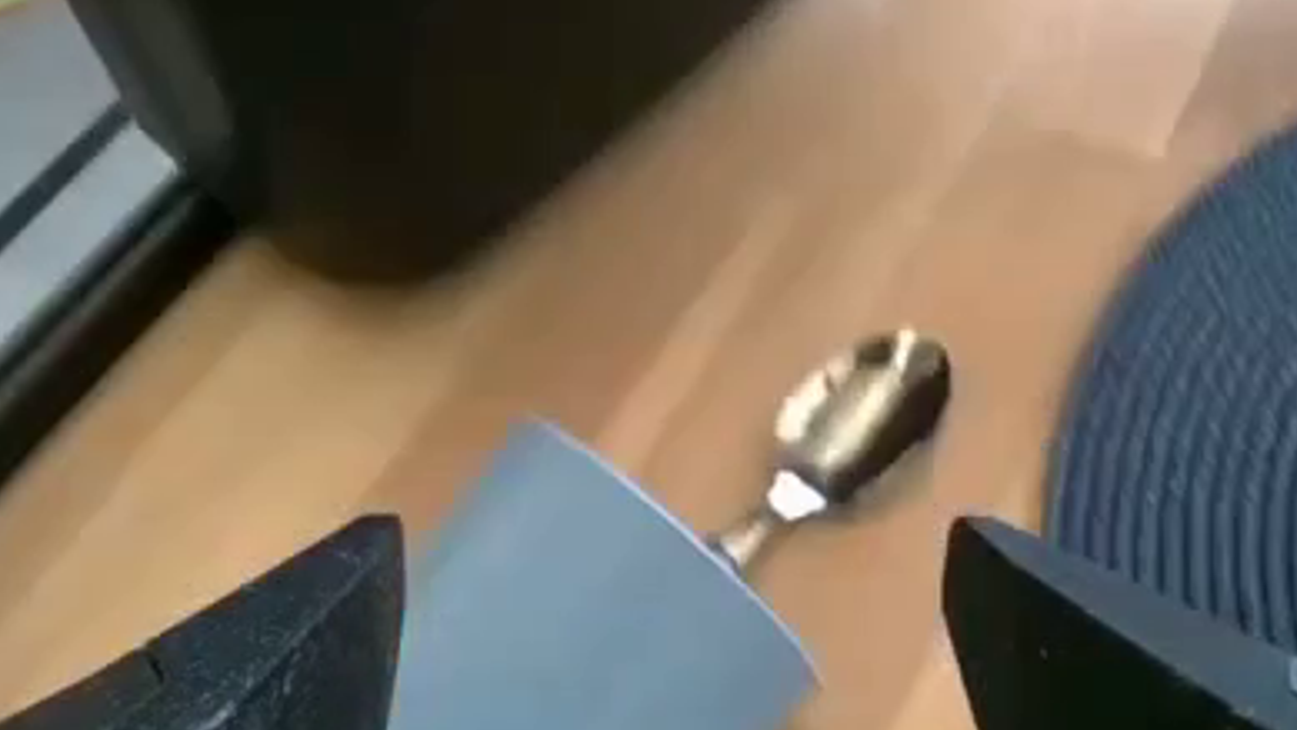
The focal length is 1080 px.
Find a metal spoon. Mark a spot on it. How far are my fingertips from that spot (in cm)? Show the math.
Where the fingertips would meet: pixel (670, 556), depth ≈ 11.0 cm
Metal spoon: pixel (861, 411), depth ≈ 25.4 cm
Forward = object depth - fingertip depth = 25.4 - 11.0 = 14.4 cm
Right of the fingertips ≈ 5.8 cm
Down from the fingertips ≈ -0.9 cm
Distance = sqrt(forward^2 + right^2 + down^2) = sqrt(14.4^2 + 5.8^2 + (-0.9)^2) = 15.6 cm
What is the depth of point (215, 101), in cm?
25.5
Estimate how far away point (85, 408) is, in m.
0.316
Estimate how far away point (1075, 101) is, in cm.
31.3
